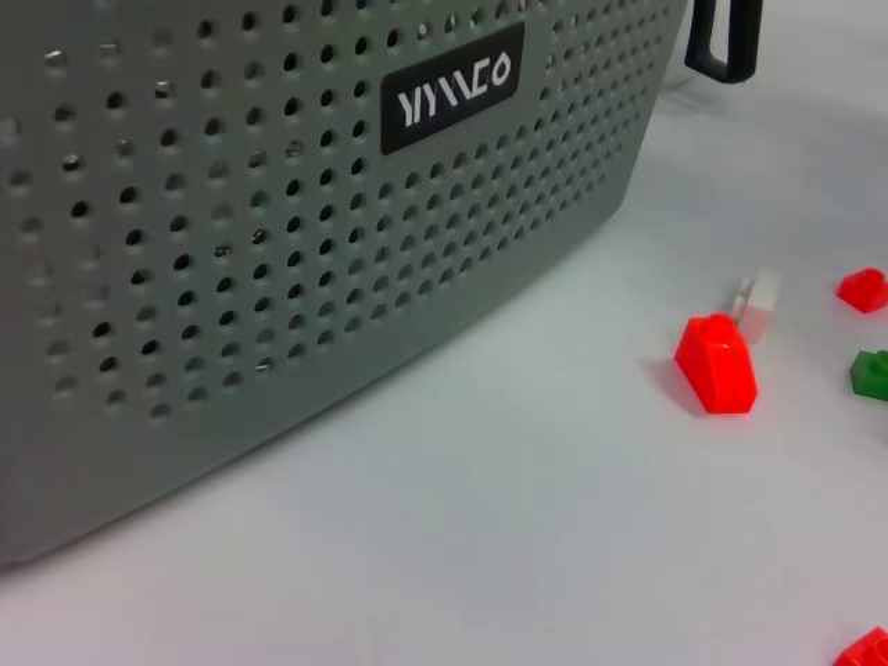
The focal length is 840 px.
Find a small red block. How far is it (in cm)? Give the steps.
Position in the image: (862, 290)
Edge pixels: (856, 274), (871, 311)
Size in the image = √((871 − 856)² + (311 − 274)²) = 40 px
Real size ≈ 1.7 cm
Distance from the camera = focal length × real size / size in the image = 840 × 1.7 / 40 = 35.7 cm
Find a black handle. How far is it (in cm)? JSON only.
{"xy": [744, 28], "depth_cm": 47.6}
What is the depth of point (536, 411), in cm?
28.9
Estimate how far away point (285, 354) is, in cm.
23.5
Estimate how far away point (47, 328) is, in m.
0.18
